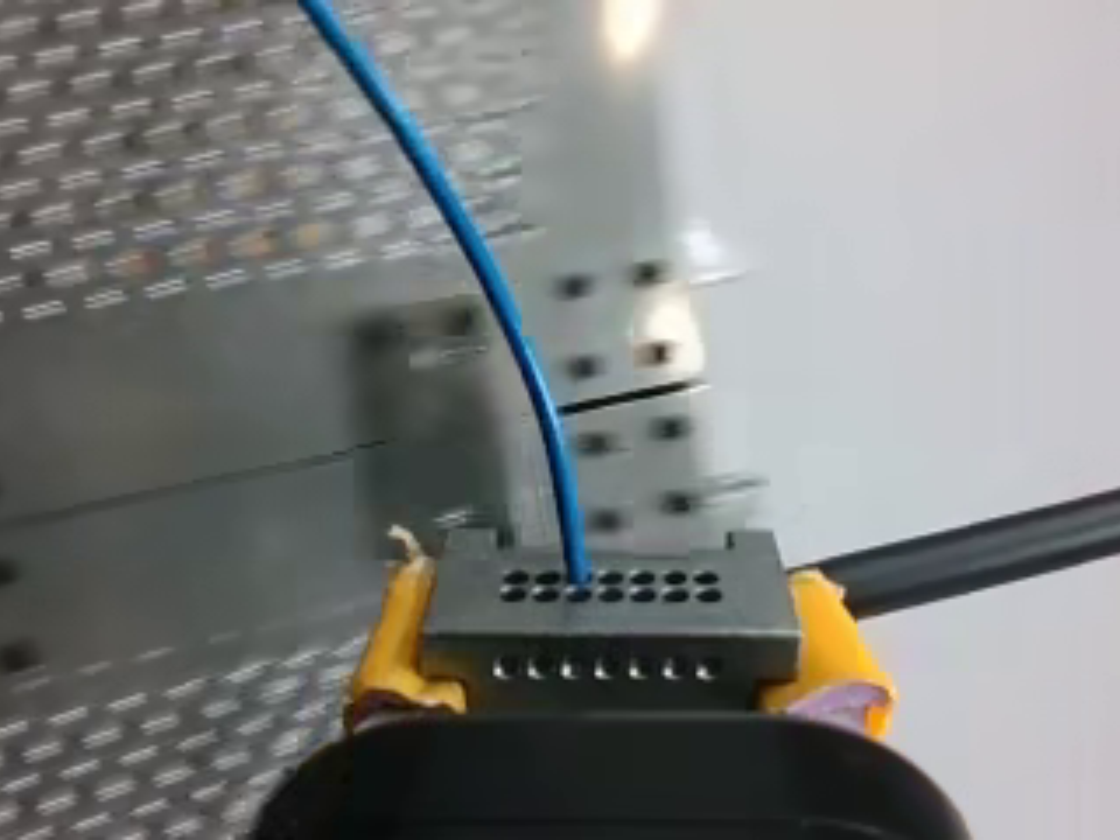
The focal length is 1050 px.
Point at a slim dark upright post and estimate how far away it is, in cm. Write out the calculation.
Pixel: (1076, 526)
Opposite edges: (1075, 500), (1091, 561)
Apparent span = √((1091 − 1075)² + (561 − 500)²) = 63 px
Physical span ≈ 2.8 cm
Distance from the camera = focal length × physical span / apparent span = 1050 × 2.8 / 63 = 46.7 cm
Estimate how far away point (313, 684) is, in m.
0.392
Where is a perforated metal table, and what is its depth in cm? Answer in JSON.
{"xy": [61, 176], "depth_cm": 35.7}
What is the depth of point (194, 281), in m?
0.369
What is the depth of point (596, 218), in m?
0.394
